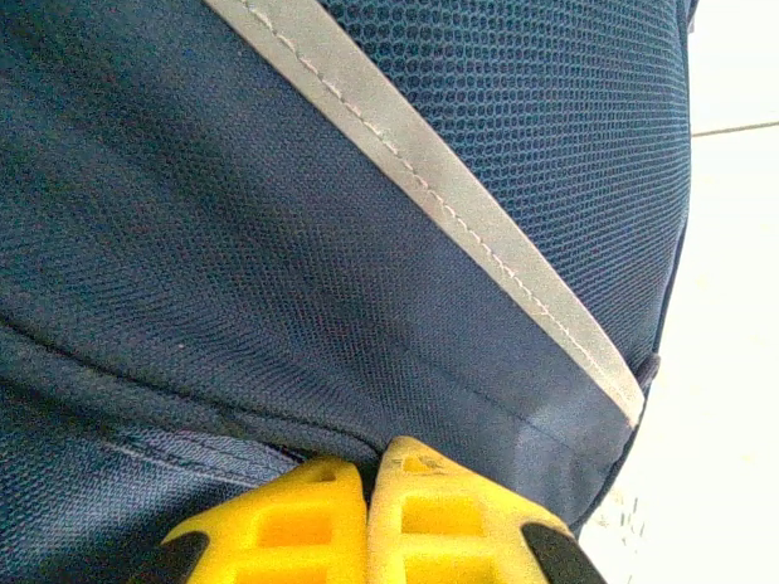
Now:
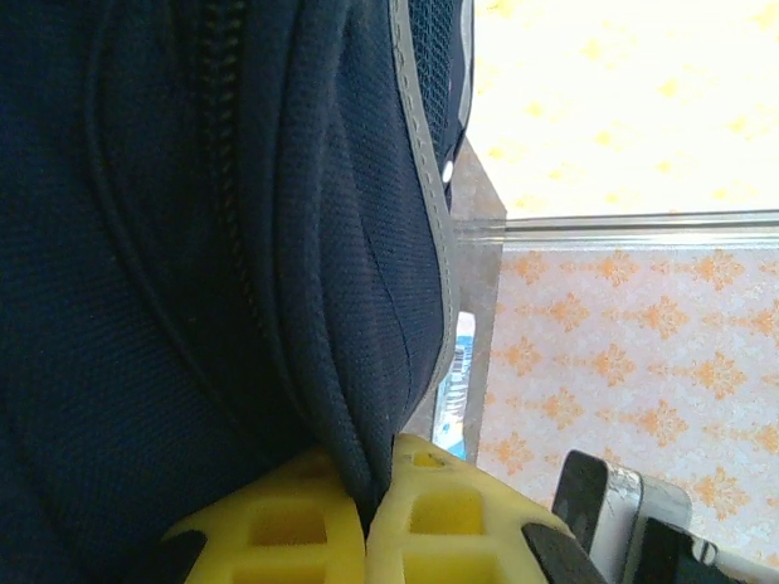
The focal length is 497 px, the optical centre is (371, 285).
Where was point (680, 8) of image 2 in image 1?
out of view
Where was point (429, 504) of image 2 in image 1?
moved
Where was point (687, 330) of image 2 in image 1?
out of view
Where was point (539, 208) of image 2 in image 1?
[736, 106]
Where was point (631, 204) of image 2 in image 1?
out of view
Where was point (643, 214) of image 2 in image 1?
out of view
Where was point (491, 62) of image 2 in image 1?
out of view
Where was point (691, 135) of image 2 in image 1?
out of view
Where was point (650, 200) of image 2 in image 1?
out of view
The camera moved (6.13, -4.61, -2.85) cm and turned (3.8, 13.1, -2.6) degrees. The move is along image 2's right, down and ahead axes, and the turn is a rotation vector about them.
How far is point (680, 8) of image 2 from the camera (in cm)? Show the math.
Same point in image 1: out of view, so can't triangulate
Estimated depth ≈ 38.6 cm
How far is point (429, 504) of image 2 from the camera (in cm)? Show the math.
Same point in image 1: it moved, so can't triangulate
Estimated depth ≈ 7.1 cm
